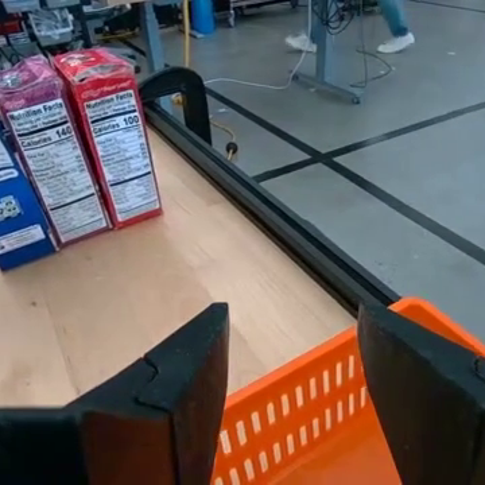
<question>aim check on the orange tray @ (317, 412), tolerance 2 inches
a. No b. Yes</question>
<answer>a. No</answer>
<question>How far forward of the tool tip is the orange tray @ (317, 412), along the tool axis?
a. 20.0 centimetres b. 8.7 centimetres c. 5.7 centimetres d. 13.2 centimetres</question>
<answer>c. 5.7 centimetres</answer>
